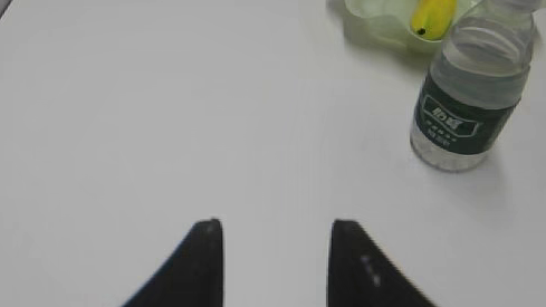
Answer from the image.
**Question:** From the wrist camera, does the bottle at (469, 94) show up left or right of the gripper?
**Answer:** right

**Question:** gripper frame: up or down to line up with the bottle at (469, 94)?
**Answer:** down

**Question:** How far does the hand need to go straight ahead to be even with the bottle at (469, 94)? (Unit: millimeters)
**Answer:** 260

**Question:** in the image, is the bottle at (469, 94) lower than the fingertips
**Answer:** no

